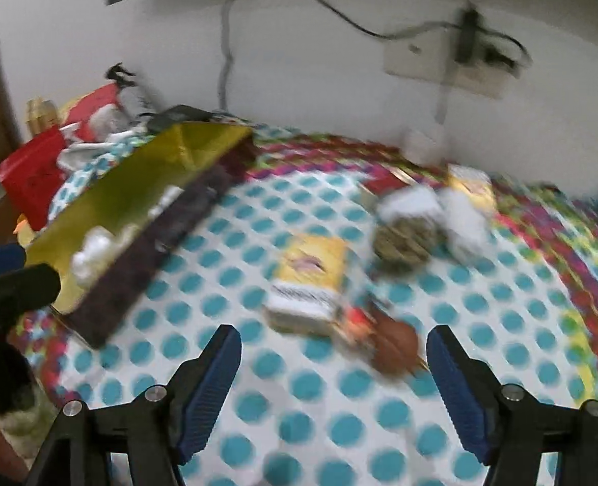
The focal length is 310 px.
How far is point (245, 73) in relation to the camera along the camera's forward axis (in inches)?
19.55

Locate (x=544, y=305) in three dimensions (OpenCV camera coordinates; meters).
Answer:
(0.233, 0.061, 0.229)

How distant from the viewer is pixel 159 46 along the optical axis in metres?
0.527

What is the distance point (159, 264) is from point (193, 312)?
70 mm

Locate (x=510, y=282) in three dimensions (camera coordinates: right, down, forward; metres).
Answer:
(0.206, 0.039, 0.255)

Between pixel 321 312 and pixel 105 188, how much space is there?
33.5 centimetres

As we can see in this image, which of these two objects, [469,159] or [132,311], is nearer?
[132,311]

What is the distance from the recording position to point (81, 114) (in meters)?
0.585

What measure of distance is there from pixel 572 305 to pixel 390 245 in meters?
0.209

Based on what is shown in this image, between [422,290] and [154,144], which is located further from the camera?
[154,144]

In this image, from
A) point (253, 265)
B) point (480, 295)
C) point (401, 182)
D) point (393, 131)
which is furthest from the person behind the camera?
point (393, 131)

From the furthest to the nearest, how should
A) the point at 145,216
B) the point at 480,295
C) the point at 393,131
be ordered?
the point at 393,131 → the point at 145,216 → the point at 480,295

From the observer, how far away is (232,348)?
4.15 inches

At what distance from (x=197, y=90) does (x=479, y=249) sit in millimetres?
585

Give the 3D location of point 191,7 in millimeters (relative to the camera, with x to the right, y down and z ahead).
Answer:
(-215, -435, 440)

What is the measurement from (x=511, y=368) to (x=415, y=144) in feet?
1.014

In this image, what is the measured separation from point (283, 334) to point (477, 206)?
240mm

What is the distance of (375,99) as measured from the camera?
1.407 feet

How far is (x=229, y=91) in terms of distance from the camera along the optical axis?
21.20 inches

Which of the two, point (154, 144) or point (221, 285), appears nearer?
point (221, 285)

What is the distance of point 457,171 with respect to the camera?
346 mm

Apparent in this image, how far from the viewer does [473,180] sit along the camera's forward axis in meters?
0.332

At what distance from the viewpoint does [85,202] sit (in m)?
0.334
